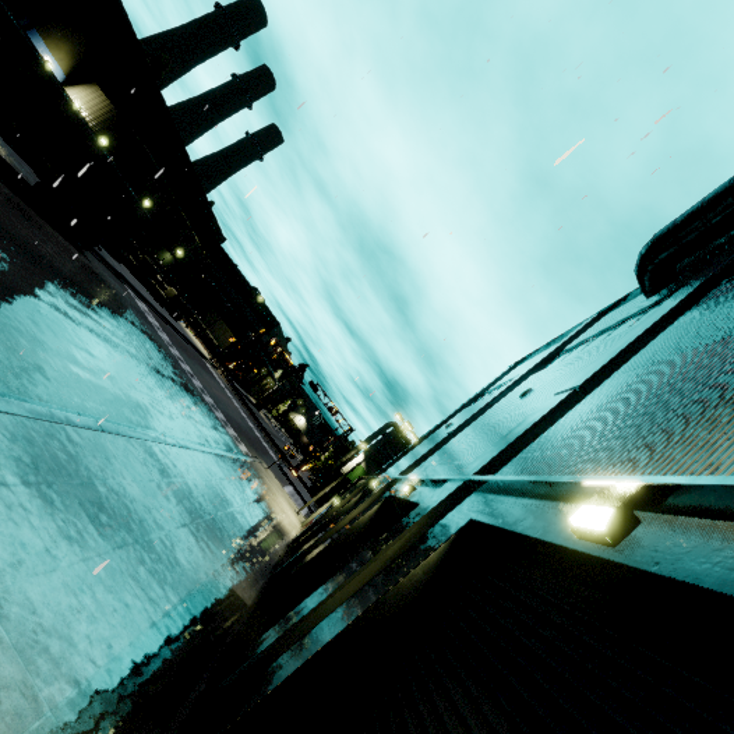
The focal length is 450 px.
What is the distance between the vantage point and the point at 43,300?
41.4ft

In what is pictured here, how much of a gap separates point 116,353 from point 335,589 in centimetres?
1345

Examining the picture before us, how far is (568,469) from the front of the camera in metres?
4.97

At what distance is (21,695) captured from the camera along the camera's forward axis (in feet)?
12.6

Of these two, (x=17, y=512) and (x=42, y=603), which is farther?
(x=17, y=512)

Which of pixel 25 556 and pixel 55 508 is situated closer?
pixel 25 556

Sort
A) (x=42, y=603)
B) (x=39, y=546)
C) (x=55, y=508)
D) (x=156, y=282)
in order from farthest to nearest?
(x=156, y=282) > (x=55, y=508) > (x=39, y=546) > (x=42, y=603)

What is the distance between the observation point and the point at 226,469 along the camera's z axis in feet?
61.4

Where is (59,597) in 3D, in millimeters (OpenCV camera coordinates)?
(-3519, 2647, 5032)

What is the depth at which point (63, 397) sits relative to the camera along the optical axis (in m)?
9.49

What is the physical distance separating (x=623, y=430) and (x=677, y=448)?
48.9 inches

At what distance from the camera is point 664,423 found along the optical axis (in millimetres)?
4301

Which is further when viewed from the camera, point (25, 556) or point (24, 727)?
point (25, 556)

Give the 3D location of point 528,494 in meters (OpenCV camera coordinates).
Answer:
(1.78, 1.42, 4.93)

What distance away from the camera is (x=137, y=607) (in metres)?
6.28

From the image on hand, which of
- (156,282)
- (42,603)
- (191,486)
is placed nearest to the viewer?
(42,603)

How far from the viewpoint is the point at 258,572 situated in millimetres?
12883

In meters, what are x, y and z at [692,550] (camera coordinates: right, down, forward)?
(1.82, 1.03, 2.49)

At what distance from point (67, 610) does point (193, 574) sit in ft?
12.9

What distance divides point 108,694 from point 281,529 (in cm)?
1682

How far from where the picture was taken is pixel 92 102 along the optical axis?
106 feet

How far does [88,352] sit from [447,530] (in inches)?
475

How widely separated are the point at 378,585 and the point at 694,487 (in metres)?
4.41
